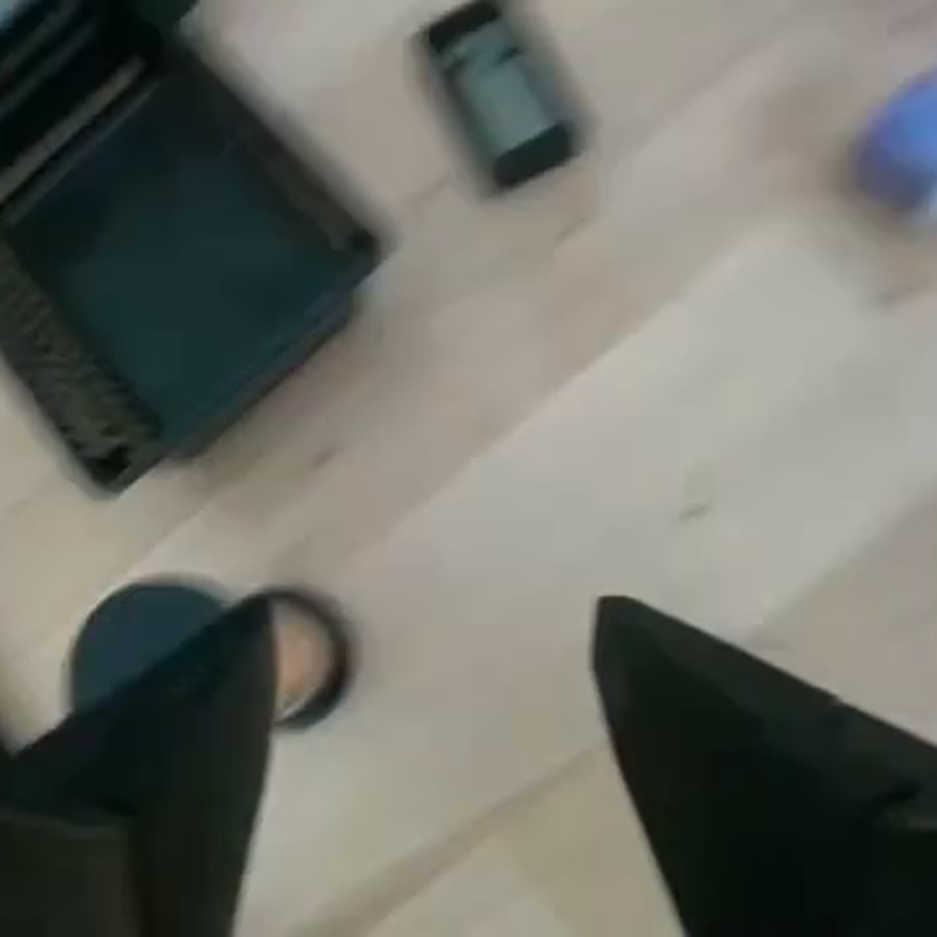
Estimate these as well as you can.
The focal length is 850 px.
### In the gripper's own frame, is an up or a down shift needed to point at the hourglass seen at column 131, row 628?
It's down.

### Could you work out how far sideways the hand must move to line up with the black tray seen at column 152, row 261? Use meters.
Should be 0.08 m to the left.

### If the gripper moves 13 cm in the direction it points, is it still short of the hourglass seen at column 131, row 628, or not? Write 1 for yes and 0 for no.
0

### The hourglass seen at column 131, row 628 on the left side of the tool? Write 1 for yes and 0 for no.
1

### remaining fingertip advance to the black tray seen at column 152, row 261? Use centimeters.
Approximately 22 cm.

